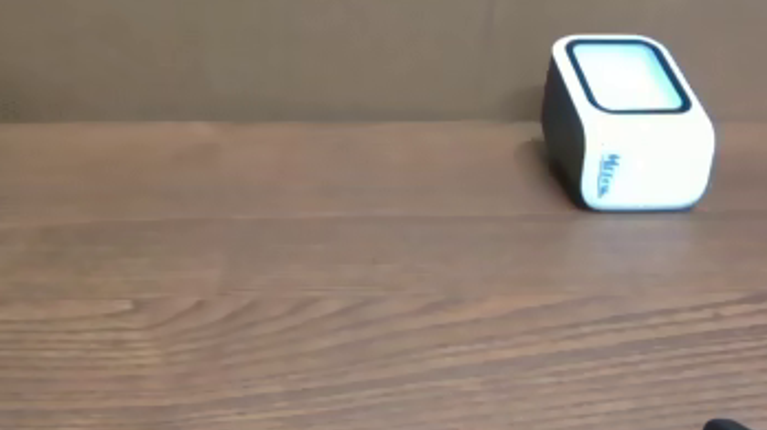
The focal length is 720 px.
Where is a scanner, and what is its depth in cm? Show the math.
Pixel: (629, 122)
Edges: (541, 123), (713, 123)
Apparent span = 713 − 541 = 172 px
Physical span ≈ 11.5 cm
Distance = focal length × physical span ÷ apparent span = 720 × 11.5 ÷ 172 = 48.1 cm
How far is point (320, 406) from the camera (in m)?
0.332
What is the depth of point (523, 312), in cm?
39.4
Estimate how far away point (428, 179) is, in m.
0.530
